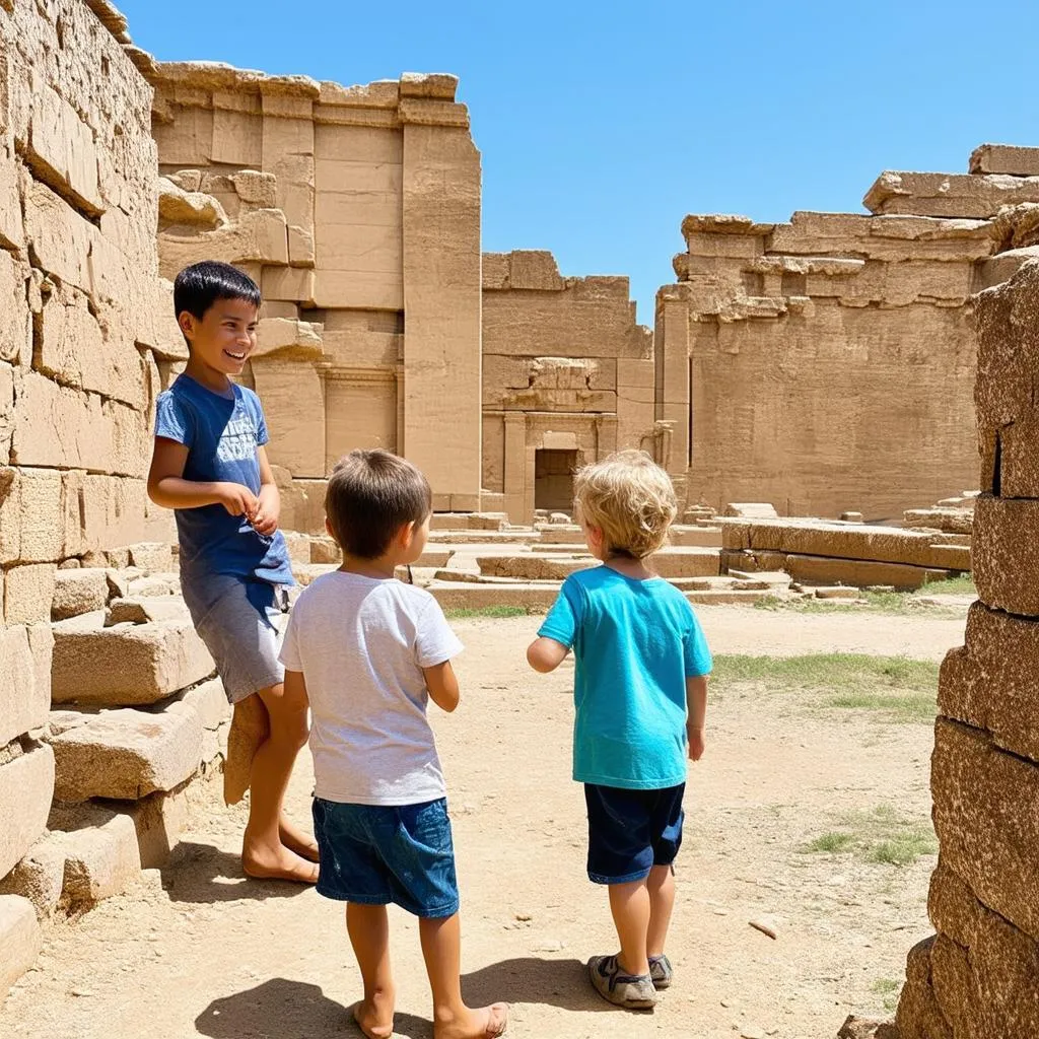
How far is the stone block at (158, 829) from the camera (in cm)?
336.5
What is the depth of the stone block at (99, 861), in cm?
298.0
